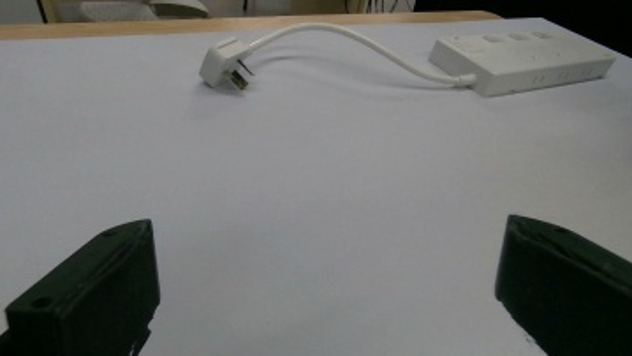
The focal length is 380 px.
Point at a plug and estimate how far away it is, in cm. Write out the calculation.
Pixel: (226, 55)
Edges: (223, 82), (227, 38)
Size in pixels = √((227 - 223)² + (82 - 38)²) = 44 px
Physical size ≈ 3.5 cm
Distance from the camera = focal length × physical size / size in pixels = 380 × 3.5 / 44 = 30.2 cm
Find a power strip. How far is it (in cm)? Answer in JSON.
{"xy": [518, 62], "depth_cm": 39.3}
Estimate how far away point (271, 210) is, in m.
0.232
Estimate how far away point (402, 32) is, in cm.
48.7
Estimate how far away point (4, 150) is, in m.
0.243
